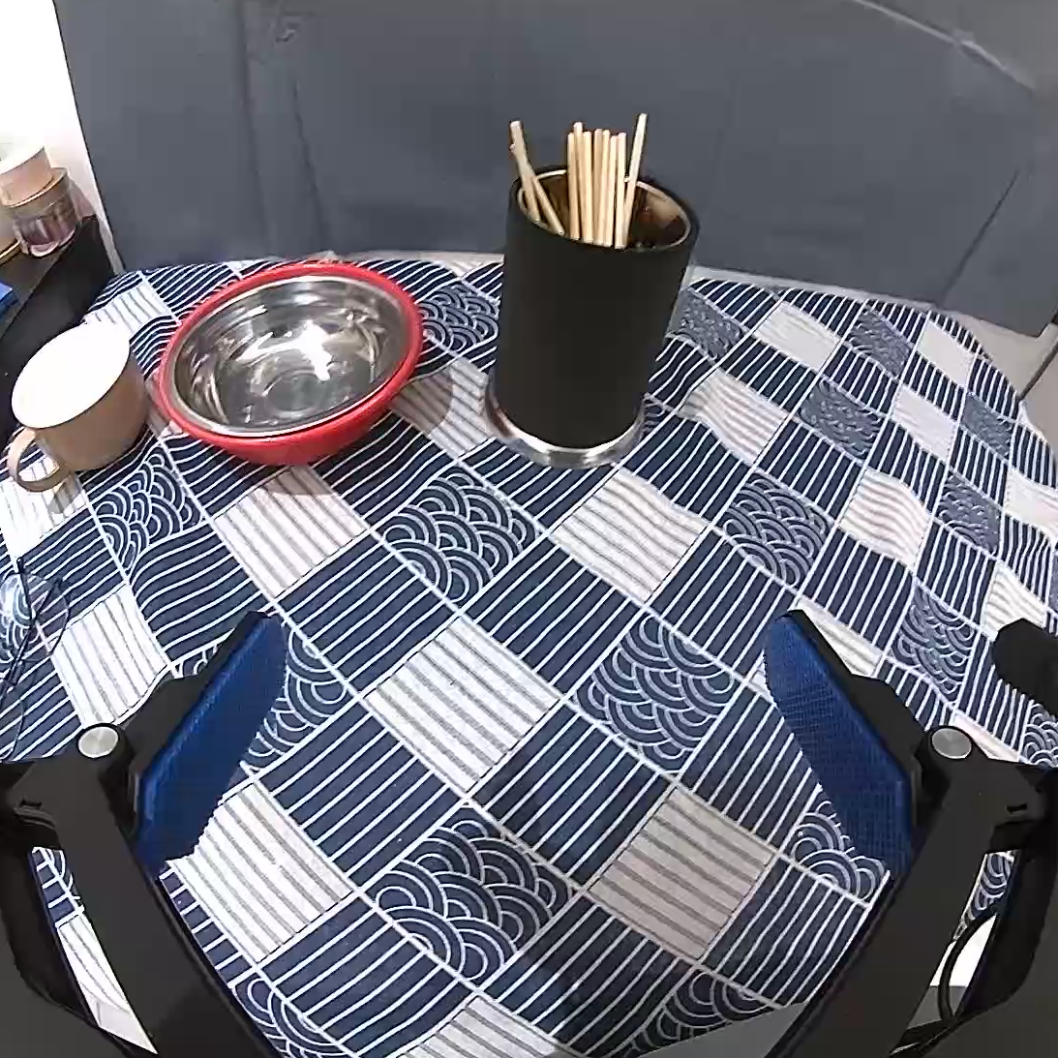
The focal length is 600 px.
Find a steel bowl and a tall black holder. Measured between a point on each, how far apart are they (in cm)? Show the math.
Steel bowl: pixel (284, 349), depth ≈ 40.9 cm
Tall black holder: pixel (585, 315), depth ≈ 31.1 cm
Gap in the image plane ≈ 20.8 cm
Depth gap = 40.9 - 31.1 = 9.8 cm
Distance = sqrt(gap in the image plane^2 + depth gap^2) = sqrt(20.8^2 + 9.8^2) = 23.0 cm
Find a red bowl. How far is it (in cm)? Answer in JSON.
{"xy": [317, 441], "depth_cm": 32.9}
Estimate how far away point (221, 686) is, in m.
0.082
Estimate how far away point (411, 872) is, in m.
0.230
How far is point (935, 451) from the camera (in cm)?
44.5
